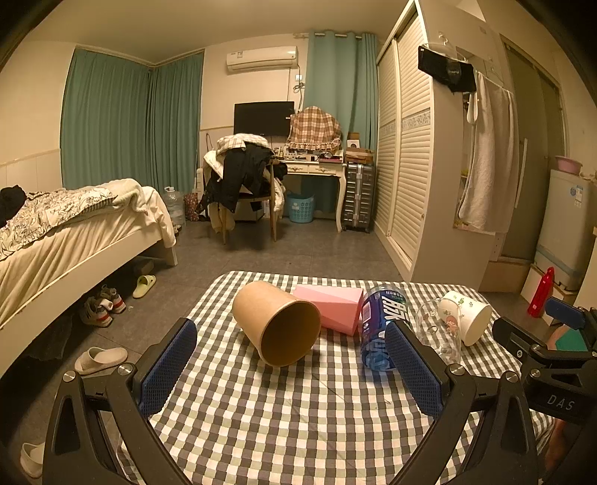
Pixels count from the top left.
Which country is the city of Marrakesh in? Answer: Morocco
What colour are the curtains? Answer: Teal green
Range to the desk seen at column 318, row 168? [inches] Answer in a sentence. Answer: Looking through the camera, the desk seen at column 318, row 168 is about 85.0 inches away.
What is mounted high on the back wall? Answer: An air conditioner
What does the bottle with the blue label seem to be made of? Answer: Clear plastic
